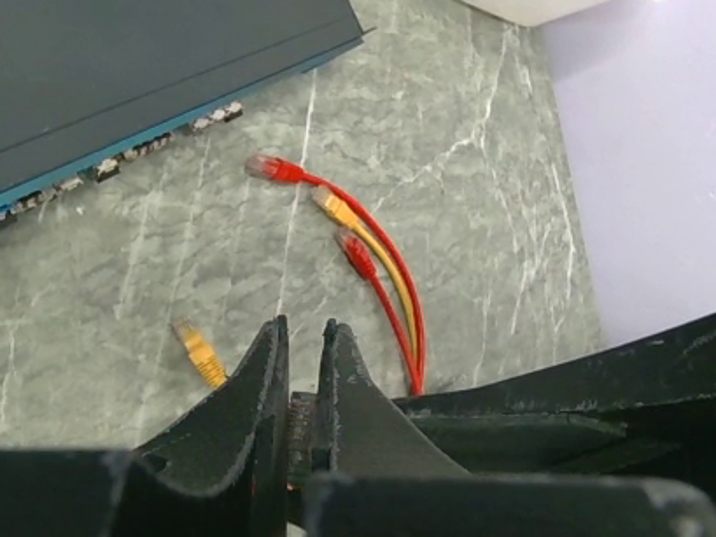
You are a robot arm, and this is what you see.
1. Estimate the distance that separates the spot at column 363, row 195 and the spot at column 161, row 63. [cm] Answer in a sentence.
The spot at column 161, row 63 lies at a distance from the spot at column 363, row 195 of about 20.5 cm.
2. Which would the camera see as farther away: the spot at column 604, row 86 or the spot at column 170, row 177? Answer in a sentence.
Between the spot at column 604, row 86 and the spot at column 170, row 177, the object deeper in the scene is the spot at column 604, row 86.
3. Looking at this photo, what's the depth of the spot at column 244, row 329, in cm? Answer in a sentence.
The spot at column 244, row 329 lies at roughly 41.8 cm from the camera.
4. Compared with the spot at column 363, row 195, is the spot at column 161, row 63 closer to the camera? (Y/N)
Y
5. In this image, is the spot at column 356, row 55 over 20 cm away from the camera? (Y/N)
Y
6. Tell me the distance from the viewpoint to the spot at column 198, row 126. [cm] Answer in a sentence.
The spot at column 198, row 126 lies at roughly 39.6 cm from the camera.
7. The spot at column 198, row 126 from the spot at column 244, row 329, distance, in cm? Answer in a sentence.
From the spot at column 198, row 126 to the spot at column 244, row 329 it is 12.4 cm.
